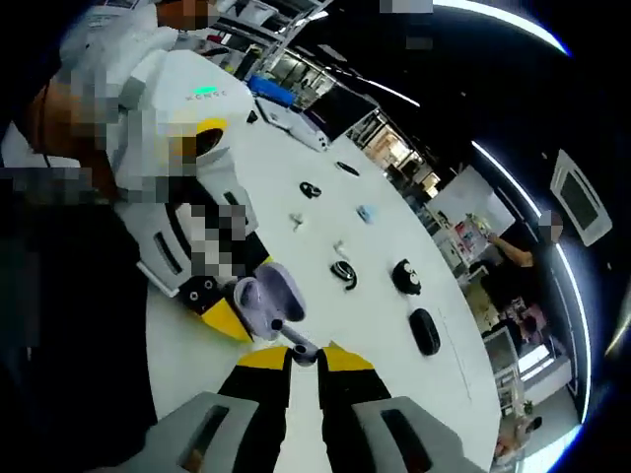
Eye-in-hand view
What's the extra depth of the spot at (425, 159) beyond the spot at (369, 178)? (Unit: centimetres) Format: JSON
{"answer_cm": 377.6}
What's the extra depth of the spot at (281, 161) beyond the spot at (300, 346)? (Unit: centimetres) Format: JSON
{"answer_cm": 28.0}
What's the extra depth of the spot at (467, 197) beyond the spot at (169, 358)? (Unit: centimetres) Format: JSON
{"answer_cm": 343.4}
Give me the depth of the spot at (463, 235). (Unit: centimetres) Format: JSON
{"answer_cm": 290.4}
